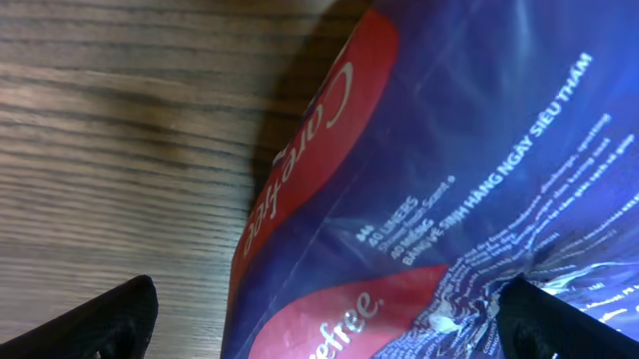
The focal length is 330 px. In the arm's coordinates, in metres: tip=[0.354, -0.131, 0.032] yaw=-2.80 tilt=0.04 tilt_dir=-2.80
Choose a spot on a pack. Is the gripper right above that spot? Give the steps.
Pack: pixel (450, 199)
Spot straight below the gripper: (317, 294)
Error right in the image ~ 0.024 m
Error up in the image ~ 0.043 m
Image right, in the arm's axes = (cos(yaw), sin(yaw)) = (cos(-2.80), sin(-2.80)) = (-0.942, -0.335)
Image up, in the arm's axes = (-sin(yaw), cos(yaw)) = (0.335, -0.942)
Move = error right * image right + error up * image up = 0.024 * (-0.942, -0.335) + 0.043 * (0.335, -0.942) = (-0.008, -0.049) m
New position = tip + move = (0.354, -0.131) + (-0.008, -0.049) = (0.346, -0.180) m
Distance to move = sqrt((-0.008)**2 + (-0.049)**2) = 0.050 m
Lined up (within 0.02 m)? 0.050 >= 0.02, so no
